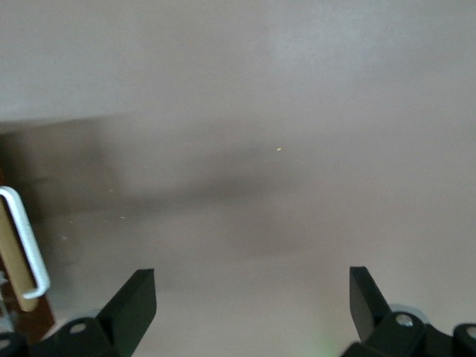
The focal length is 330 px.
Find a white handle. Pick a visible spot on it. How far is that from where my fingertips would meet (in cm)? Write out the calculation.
Where the fingertips would meet: at (253, 273), depth ≈ 16.4 cm
White handle: at (14, 201), depth ≈ 44.1 cm
Forward = object depth − fingertip depth = 44.1 − 16.4 = 27.7 cm
Right of the fingertips ≈ -34.1 cm
Down from the fingertips ≈ 0.5 cm
Distance = √(forward² + right² + down²) = √(27.7² + (-34.1)² + 0.5²) = 43.9 cm
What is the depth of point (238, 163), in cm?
58.4
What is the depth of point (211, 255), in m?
0.626
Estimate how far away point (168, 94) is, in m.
0.556
